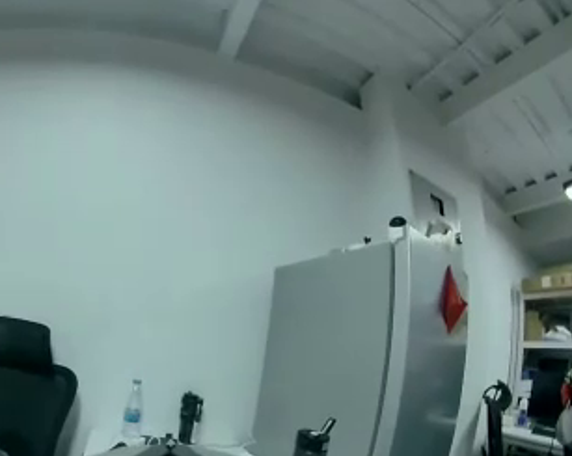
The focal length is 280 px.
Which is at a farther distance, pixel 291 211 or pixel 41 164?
pixel 291 211

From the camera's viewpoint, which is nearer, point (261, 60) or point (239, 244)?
point (239, 244)

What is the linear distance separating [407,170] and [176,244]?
1265mm

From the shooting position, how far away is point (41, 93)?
0.99 meters

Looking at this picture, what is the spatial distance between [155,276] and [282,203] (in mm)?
687

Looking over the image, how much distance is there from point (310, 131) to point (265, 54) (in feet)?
2.01

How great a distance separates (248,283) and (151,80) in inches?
43.40

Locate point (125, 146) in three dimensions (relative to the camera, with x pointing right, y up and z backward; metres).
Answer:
(-0.653, 0.391, -1.103)

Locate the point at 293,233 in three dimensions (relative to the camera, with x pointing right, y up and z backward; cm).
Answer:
(3.5, -2.5, -137.2)

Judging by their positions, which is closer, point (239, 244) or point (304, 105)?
point (239, 244)

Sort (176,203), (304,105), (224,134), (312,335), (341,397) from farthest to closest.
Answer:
(304,105)
(224,134)
(176,203)
(312,335)
(341,397)

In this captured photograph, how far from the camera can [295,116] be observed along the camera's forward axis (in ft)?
5.41

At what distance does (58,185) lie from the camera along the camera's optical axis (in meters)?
0.90

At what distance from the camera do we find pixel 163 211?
1.09 meters

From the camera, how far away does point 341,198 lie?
160.7cm

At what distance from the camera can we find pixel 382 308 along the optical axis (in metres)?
0.74

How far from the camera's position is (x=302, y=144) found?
5.233 feet

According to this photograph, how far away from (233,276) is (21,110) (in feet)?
4.09

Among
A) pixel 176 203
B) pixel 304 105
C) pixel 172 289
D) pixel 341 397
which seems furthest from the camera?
pixel 304 105

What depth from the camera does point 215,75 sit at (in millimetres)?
1484

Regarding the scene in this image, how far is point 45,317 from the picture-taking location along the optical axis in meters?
0.72

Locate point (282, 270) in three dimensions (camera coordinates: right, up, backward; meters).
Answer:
(-0.011, -0.163, -1.113)

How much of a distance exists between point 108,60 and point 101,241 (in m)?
1.00
